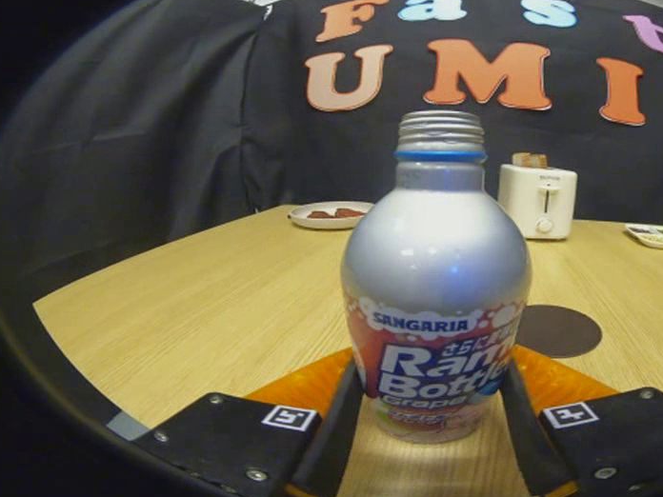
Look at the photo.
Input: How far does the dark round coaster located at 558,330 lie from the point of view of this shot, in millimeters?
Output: 188 millimeters
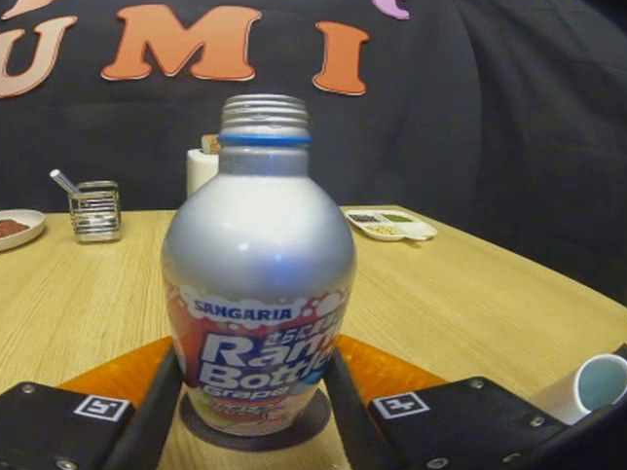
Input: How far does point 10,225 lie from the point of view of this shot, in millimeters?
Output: 339 millimeters
